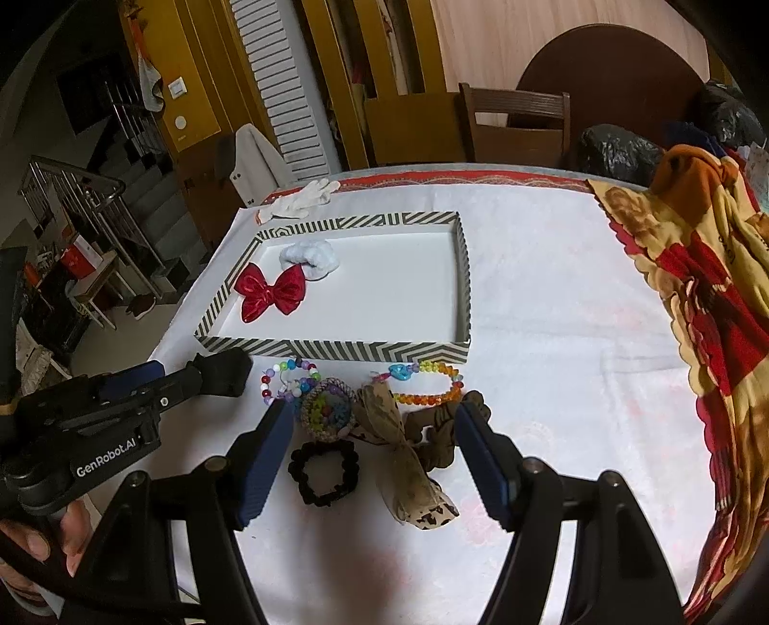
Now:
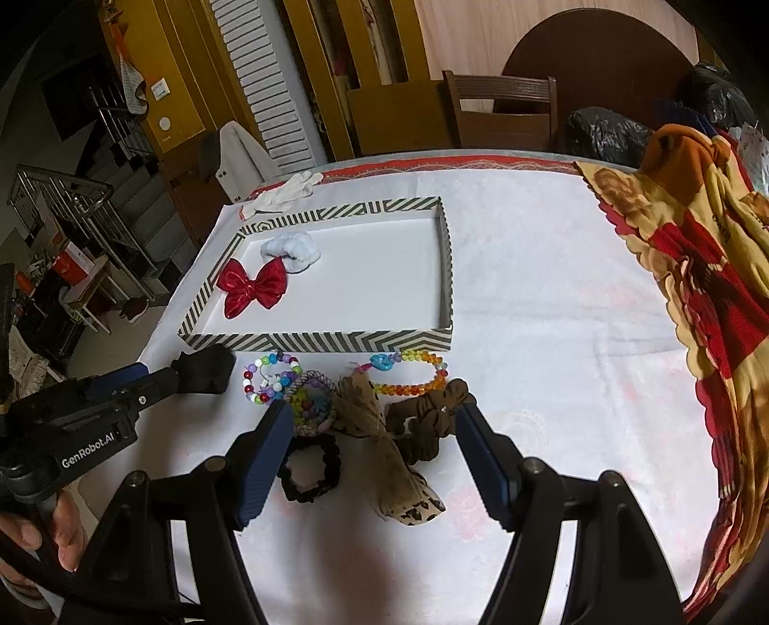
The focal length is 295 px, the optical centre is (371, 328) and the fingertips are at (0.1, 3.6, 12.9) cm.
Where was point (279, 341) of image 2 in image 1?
[300, 348]
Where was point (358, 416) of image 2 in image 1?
[378, 424]
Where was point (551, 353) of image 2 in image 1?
[561, 369]
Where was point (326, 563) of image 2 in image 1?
[342, 566]
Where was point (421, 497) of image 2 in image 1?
[437, 502]
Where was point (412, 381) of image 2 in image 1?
[429, 391]
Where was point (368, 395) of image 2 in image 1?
[388, 404]
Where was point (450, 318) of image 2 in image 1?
[467, 332]
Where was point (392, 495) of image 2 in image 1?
[410, 501]
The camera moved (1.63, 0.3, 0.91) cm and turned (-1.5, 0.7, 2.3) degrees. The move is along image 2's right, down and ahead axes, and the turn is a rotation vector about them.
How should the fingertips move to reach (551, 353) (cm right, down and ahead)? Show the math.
Match in image 1: (561, 369)
Lens distortion: too large to triangulate
Depth ≈ 24.2 cm
Right of the camera ≈ 17.1 cm
Down from the camera ≈ 2.3 cm
Offset = (right, down, depth) − fingertips = (17.1, 2.3, 24.2) − (0.1, 3.6, 12.9) = (17.0, -1.3, 11.3) cm
Would closing now pinch that exact spot? no
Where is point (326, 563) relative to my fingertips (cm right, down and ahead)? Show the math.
Match in image 1: (342, 566)
Lens distortion: too large to triangulate
Depth ≈ 17.6 cm
Right of the camera ≈ -3.5 cm
Down from the camera ≈ 18.5 cm
Offset = (right, down, depth) − fingertips = (-3.5, 18.5, 17.6) − (0.1, 3.6, 12.9) = (-3.6, 14.9, 4.7) cm
Would closing now pinch that exact spot? no
